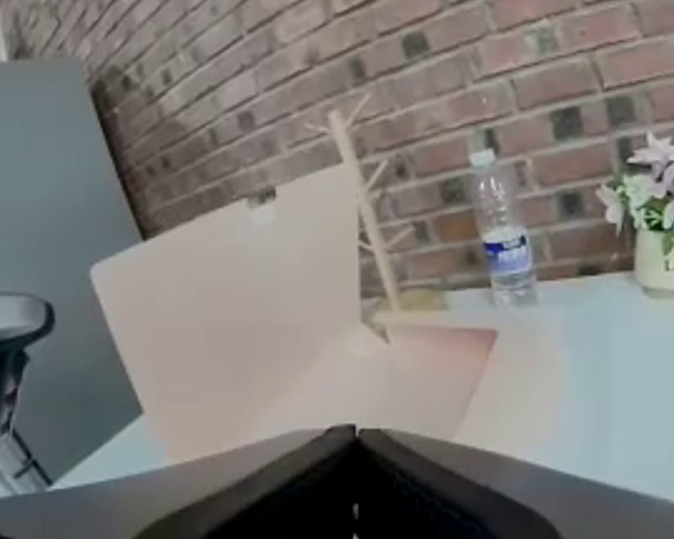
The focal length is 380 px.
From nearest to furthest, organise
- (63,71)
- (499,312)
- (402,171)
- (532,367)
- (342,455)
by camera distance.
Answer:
(342,455) → (532,367) → (499,312) → (402,171) → (63,71)

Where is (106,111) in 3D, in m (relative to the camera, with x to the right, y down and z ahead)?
(-0.657, -0.436, 0.922)

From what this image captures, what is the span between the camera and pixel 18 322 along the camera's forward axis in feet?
0.67

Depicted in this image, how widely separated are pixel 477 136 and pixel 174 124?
680 mm

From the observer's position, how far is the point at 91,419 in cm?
77.4

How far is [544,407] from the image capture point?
33.7cm

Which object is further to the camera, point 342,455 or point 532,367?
point 532,367

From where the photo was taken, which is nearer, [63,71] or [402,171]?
[402,171]

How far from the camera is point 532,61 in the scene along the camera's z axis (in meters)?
0.44

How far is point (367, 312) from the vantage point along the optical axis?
25.99 inches

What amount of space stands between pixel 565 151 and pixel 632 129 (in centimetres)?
10.2

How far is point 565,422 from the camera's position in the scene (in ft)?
1.01

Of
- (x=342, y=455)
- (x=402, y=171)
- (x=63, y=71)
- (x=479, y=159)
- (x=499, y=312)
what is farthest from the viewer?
(x=63, y=71)

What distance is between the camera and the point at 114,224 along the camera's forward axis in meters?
0.87

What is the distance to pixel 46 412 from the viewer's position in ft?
2.26

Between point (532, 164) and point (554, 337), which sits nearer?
point (554, 337)

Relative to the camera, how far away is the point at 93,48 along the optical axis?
0.85 m

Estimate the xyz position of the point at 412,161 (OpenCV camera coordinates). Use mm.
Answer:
(123, -176, 591)

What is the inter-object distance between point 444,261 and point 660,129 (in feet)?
1.30

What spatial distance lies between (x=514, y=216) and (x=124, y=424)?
0.96 m

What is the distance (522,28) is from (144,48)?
825mm

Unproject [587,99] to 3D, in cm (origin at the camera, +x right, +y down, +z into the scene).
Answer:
(34.7, -23.3, 42.8)

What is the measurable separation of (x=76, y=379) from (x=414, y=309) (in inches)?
29.83
